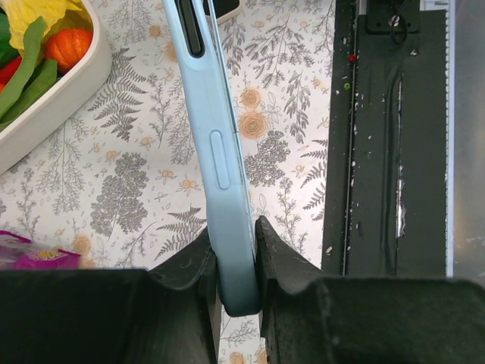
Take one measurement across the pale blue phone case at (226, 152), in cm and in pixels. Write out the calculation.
Real size: about 1.4 cm
Opposite edges: (199, 158), (241, 150)
Size in pixels = sqrt((241 - 199)^2 + (158 - 150)^2) = 43 px
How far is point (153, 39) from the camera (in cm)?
46.9
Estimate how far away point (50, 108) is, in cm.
40.8
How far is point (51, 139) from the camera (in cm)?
46.7
